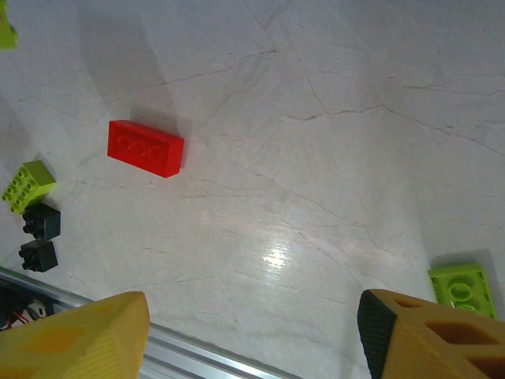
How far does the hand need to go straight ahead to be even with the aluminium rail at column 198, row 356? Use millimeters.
Roughly 150 millimeters.

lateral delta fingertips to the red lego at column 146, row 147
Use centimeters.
Left: 8.7 centimeters.

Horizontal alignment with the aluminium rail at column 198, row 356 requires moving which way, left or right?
Left.

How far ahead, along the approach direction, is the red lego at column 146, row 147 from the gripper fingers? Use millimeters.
Roughly 178 millimeters.

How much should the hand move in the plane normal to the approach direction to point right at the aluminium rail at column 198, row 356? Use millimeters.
Left: 56 millimeters and down: 233 millimeters.

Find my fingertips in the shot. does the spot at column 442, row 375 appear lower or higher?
Lower.

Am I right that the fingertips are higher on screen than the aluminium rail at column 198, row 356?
Yes.

